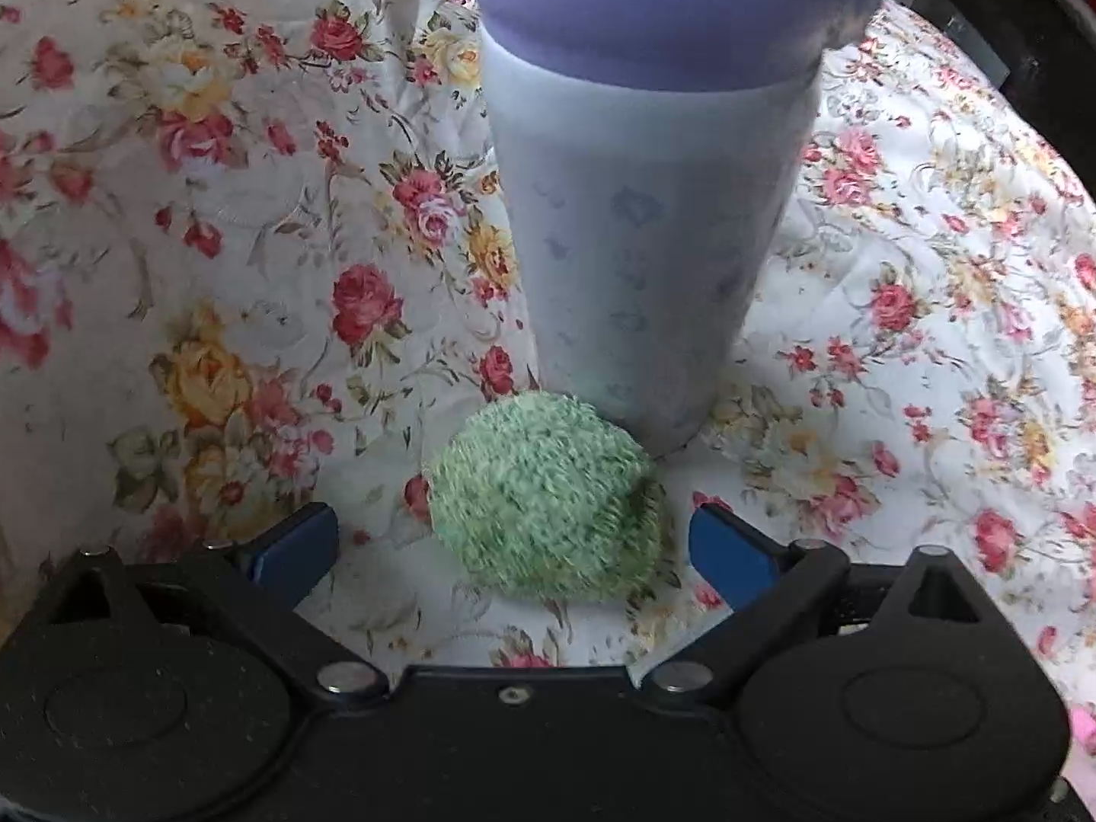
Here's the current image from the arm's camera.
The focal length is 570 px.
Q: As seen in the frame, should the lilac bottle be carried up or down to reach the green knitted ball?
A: down
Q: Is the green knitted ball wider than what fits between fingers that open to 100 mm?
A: no
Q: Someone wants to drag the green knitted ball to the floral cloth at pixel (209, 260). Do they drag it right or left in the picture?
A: left
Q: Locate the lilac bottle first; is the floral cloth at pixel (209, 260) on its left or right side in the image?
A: left
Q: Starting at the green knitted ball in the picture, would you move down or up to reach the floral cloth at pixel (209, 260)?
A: up
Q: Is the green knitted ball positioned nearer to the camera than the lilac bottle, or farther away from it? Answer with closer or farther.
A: farther
